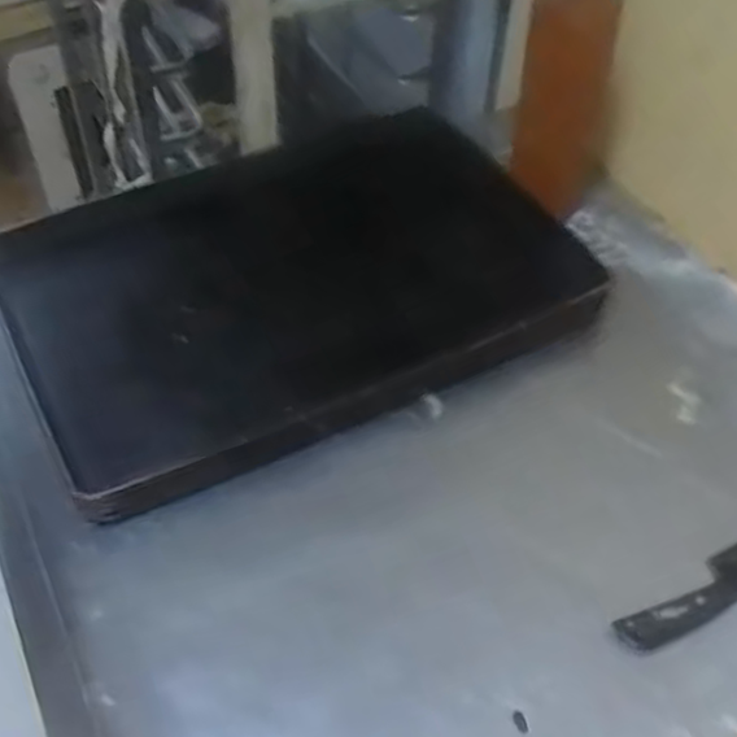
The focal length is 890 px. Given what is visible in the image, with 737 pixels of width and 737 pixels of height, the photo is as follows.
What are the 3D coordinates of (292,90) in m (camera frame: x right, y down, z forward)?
(-0.105, -0.384, 1.235)

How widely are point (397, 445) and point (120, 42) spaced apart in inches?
25.17

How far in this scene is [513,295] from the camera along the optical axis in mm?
927

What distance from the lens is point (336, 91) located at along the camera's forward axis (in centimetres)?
125.1

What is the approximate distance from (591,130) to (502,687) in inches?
25.70

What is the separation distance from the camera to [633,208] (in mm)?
1062

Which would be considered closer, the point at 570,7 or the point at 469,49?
the point at 570,7

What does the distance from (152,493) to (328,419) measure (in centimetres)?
17.1

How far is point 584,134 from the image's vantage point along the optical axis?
1056 millimetres

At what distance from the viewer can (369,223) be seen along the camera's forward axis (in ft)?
3.140

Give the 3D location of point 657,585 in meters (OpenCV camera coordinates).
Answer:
(0.242, 0.182, 0.748)

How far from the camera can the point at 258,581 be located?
2.454ft

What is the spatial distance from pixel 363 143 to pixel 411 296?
21.6 centimetres

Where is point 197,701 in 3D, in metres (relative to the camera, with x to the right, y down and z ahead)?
(-0.132, 0.257, 0.688)

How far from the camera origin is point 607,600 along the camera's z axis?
0.747 metres

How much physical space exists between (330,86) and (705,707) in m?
0.910

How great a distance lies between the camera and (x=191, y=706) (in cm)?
68.6

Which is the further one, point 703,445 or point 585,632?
point 703,445

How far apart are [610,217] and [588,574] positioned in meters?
0.484

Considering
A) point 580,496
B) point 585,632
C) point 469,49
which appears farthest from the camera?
point 469,49

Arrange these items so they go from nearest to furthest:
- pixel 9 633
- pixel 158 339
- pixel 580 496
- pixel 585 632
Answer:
pixel 585 632 → pixel 580 496 → pixel 158 339 → pixel 9 633

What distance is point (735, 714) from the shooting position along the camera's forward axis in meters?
0.683
